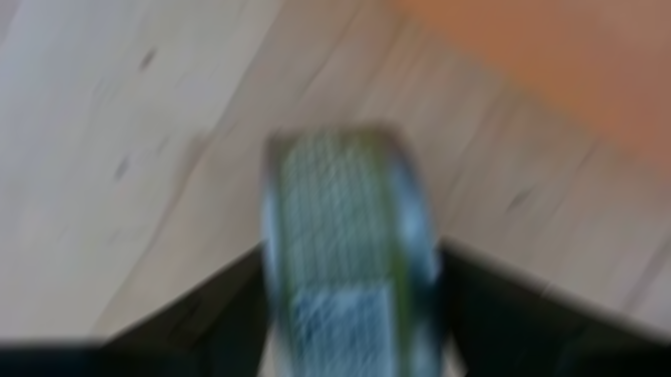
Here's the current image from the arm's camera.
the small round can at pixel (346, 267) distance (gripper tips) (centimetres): 3
